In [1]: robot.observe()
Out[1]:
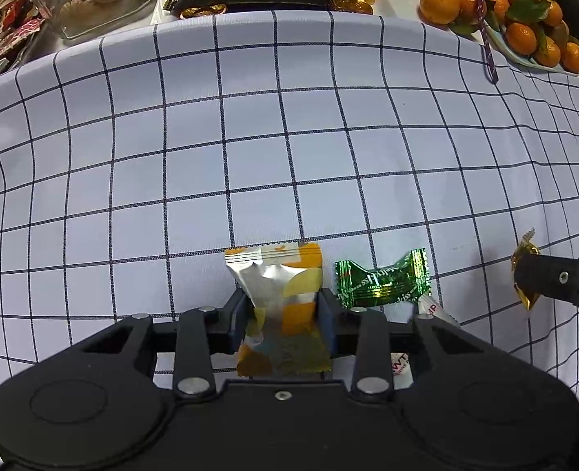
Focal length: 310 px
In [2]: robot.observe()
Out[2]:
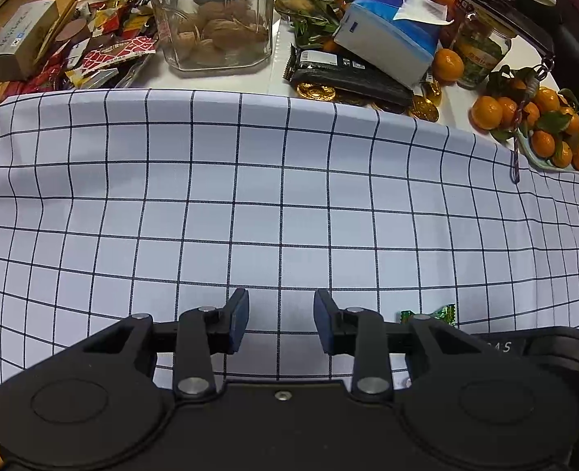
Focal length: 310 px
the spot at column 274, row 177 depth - 26.1 centimetres
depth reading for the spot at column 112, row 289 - 22.0 centimetres
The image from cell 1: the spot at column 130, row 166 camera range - 18.0 centimetres
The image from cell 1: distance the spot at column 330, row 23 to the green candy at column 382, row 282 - 17.4 centimetres
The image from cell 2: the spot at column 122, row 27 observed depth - 27.8 centimetres
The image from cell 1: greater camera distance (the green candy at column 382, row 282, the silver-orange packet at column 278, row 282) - the green candy
